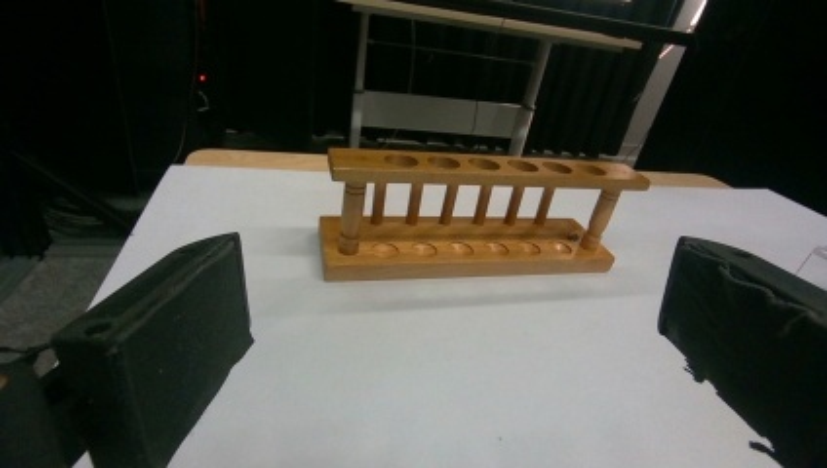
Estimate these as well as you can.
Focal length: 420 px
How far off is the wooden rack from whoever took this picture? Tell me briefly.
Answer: Looks like 12.3 inches.
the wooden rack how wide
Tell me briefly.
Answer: About 3.6 inches, judging by the image.
